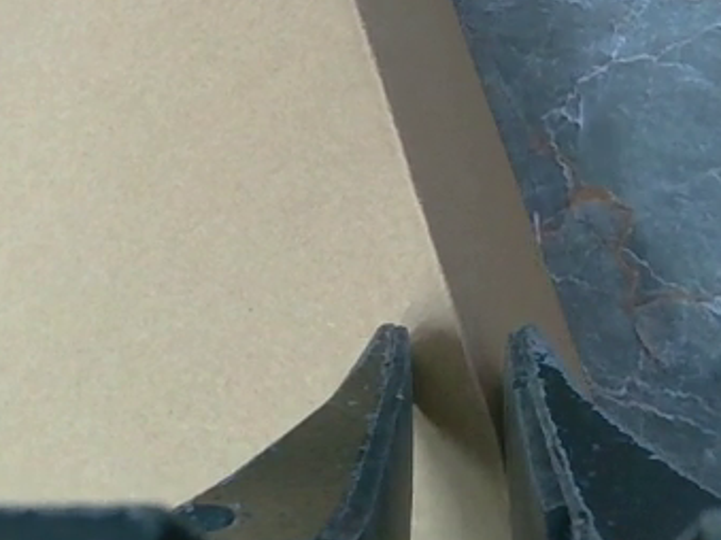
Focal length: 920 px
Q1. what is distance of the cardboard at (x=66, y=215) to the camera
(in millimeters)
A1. Around 195 mm.

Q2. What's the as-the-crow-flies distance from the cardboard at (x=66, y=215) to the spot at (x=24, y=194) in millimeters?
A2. Straight line: 13 mm.

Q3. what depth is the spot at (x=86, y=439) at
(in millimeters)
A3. I'd say 191 mm.

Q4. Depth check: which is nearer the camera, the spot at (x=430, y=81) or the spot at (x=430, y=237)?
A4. It looks like the spot at (x=430, y=237) is nearer.

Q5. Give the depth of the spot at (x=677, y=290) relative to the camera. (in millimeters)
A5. Its depth is about 186 mm.

